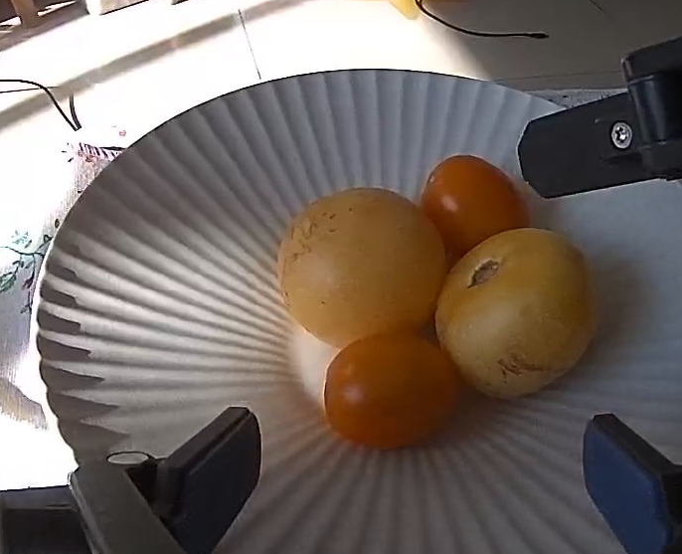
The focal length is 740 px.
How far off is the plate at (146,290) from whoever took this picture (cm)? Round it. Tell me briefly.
The camera is 21 centimetres from the plate at (146,290).

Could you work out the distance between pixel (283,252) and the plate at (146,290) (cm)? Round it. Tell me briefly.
Approximately 4 centimetres.

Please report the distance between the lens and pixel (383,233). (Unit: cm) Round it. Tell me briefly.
It's 21 centimetres away.

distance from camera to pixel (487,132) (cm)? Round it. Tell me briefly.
Looks like 26 centimetres.

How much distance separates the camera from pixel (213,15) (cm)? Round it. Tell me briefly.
Roughly 103 centimetres.

